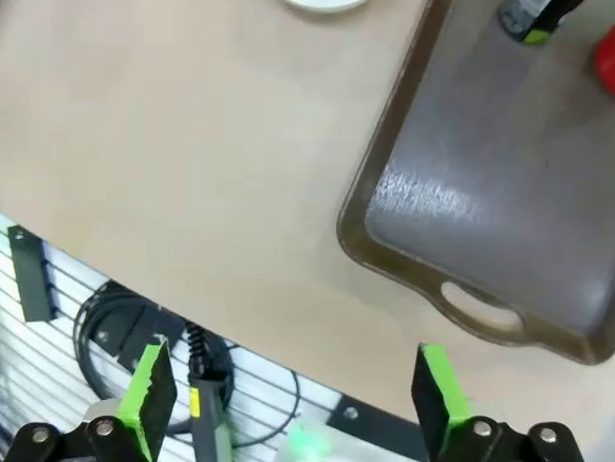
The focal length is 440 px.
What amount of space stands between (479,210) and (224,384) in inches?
14.41

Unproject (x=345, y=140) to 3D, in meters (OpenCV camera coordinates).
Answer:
(0.032, -0.075, 0.365)

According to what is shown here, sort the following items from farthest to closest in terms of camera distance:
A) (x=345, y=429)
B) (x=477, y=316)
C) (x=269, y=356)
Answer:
(x=345, y=429) → (x=269, y=356) → (x=477, y=316)

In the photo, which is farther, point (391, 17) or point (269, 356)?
point (269, 356)

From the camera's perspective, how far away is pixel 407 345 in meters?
0.375

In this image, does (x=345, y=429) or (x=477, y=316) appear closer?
(x=477, y=316)

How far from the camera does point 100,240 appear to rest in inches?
15.78

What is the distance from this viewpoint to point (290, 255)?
0.380 m

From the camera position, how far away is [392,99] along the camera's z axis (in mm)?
330

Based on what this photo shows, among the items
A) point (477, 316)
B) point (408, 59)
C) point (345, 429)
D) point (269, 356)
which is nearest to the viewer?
point (408, 59)

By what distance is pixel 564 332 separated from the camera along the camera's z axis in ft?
1.157

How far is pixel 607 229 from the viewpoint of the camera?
341mm

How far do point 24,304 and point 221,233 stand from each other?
400mm

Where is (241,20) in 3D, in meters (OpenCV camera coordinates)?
(-0.058, -0.190, 0.365)

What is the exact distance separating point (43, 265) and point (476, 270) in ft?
1.867

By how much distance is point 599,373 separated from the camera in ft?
1.162

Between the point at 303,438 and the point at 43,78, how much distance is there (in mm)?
536

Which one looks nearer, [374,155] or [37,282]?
[374,155]

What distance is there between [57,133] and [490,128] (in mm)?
413

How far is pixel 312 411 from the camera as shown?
541 millimetres

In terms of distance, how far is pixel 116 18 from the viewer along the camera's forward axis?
1.240ft

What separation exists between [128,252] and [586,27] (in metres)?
0.488

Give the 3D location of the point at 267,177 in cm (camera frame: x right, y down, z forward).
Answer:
(-3.4, -4.6, 37.5)
